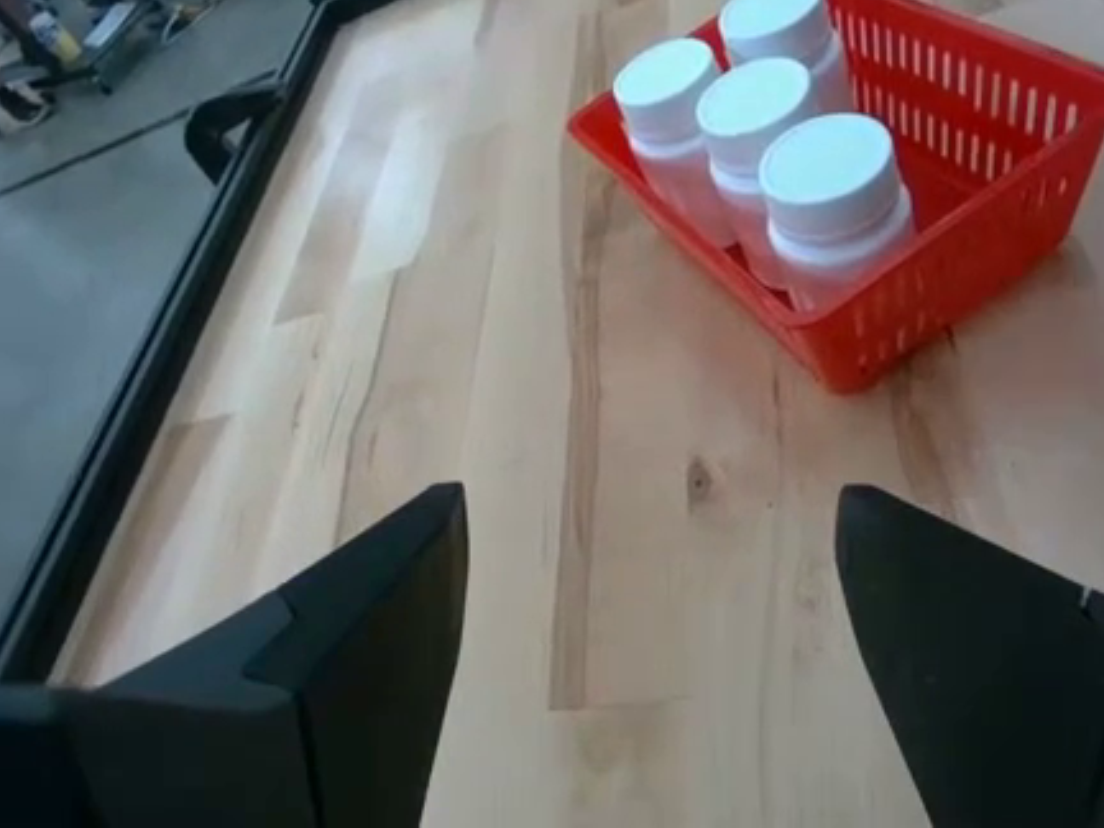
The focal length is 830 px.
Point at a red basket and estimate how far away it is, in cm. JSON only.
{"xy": [995, 108], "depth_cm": 25.8}
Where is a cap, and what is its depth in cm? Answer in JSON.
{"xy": [757, 100], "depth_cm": 24.7}
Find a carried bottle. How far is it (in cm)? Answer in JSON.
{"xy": [773, 14], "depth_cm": 27.2}
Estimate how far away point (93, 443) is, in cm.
39.4
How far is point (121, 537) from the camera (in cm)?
37.3
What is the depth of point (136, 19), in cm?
380.3
